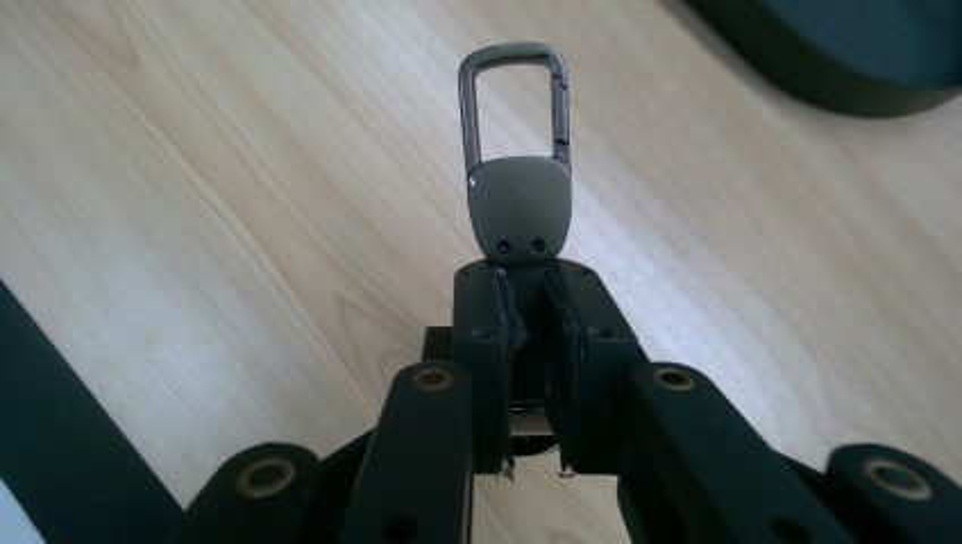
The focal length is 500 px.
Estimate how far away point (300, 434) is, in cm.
19.8
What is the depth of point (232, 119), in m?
0.21
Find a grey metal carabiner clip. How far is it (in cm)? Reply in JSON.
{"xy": [518, 187], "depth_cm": 7.8}
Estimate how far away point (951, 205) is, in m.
0.22
